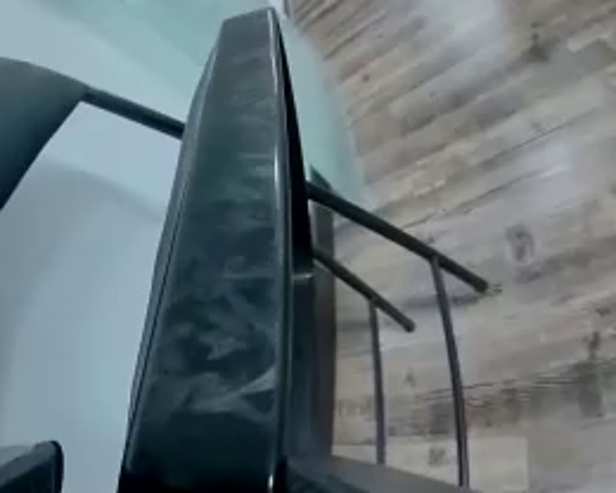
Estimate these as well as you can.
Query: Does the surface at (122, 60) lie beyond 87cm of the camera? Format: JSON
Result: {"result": false}
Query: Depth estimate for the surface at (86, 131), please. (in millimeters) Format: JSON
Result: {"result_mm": 503}
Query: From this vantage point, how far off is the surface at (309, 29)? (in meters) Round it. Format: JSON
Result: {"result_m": 1.98}
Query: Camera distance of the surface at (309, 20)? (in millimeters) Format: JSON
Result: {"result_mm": 2032}
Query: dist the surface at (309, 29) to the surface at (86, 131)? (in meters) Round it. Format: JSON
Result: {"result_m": 1.85}
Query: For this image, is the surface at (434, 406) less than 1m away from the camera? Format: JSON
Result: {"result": true}
